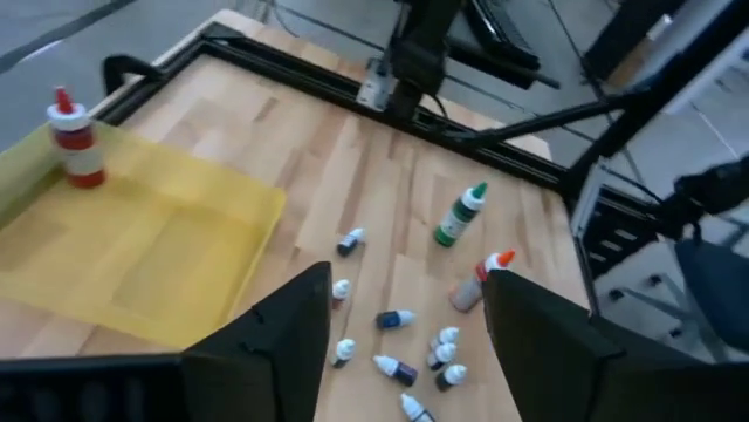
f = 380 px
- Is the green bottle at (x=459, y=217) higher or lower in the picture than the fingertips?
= higher
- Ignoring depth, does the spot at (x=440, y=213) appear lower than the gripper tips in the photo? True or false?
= false
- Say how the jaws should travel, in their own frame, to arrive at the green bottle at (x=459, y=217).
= right: 0.099 m / down: 0.124 m / forward: 0.387 m
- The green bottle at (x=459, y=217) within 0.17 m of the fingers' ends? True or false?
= false
